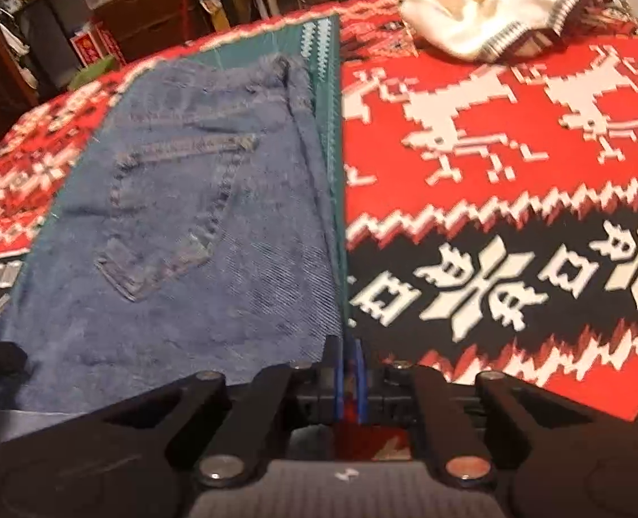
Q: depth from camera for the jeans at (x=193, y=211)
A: approx. 10.5 inches
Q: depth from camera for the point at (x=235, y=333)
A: approx. 8.1 inches
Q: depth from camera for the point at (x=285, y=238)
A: approx. 9.1 inches
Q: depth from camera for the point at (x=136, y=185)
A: approx. 11.6 inches
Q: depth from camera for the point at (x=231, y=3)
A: approx. 57.4 inches
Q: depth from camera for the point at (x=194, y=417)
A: approx. 2.9 inches
